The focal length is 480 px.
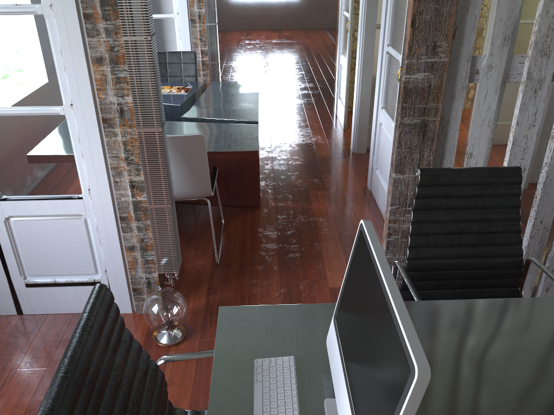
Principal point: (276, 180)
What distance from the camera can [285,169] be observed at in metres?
4.32

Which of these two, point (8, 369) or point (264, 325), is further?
point (8, 369)

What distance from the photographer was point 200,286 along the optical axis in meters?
2.85

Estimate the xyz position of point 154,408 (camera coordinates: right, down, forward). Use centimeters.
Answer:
(-35, 65, 136)

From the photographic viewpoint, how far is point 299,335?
4.90ft

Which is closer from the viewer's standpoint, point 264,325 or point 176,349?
point 264,325

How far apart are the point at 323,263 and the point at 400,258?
0.72m

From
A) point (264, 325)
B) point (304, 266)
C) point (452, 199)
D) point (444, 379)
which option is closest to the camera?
point (444, 379)

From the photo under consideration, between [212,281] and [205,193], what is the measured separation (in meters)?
0.54

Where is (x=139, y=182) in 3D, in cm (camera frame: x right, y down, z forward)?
(-66, 1, 229)

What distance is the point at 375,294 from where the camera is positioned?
1.02 meters

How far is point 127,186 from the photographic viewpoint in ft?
7.52

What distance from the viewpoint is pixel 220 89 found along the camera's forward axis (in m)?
4.28

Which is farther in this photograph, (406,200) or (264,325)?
(406,200)

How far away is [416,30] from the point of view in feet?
6.32

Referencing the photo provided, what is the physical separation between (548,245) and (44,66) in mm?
3182

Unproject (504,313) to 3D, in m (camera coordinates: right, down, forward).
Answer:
(0.75, 0.44, 1.58)

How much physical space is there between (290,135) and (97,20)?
10.6 ft

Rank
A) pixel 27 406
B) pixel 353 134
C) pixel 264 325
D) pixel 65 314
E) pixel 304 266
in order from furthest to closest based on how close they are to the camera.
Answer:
pixel 353 134 → pixel 304 266 → pixel 65 314 → pixel 27 406 → pixel 264 325

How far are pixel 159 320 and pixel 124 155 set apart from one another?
0.81 m

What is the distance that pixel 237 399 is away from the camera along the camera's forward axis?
129cm

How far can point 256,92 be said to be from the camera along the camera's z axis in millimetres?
4192

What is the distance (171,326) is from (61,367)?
4.41 feet
